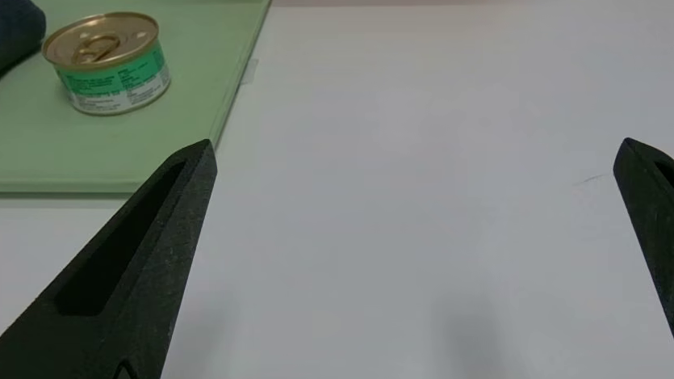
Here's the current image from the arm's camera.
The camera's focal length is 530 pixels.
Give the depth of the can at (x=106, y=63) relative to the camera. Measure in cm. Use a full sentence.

The can at (x=106, y=63) is at a depth of 28.8 cm.

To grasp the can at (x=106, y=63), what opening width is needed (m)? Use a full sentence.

The width across the can at (x=106, y=63) works out to 0.058 m.

